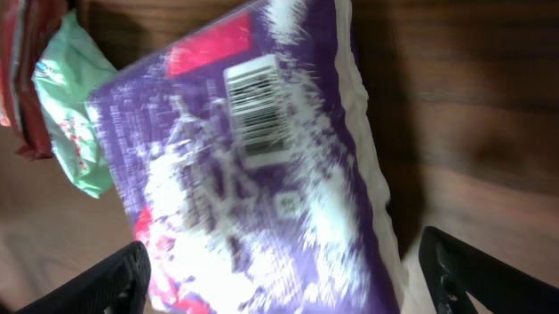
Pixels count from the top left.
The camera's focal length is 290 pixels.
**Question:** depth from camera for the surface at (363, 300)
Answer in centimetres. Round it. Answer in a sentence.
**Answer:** From the lens, the surface at (363, 300) is about 9 cm away.

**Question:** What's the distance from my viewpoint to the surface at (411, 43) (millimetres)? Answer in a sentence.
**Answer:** Measured from the camera, the surface at (411, 43) is 112 mm away.

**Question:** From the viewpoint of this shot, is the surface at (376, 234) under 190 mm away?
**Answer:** Yes

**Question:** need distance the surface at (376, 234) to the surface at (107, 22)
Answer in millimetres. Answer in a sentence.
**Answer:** Going straight from the surface at (376, 234) to the surface at (107, 22) covers 213 mm.

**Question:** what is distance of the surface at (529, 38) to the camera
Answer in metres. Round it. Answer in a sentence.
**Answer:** The depth of the surface at (529, 38) is 0.10 m.

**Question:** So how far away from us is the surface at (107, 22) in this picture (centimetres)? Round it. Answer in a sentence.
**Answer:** The z-distance from the camera to the surface at (107, 22) is 19 cm.

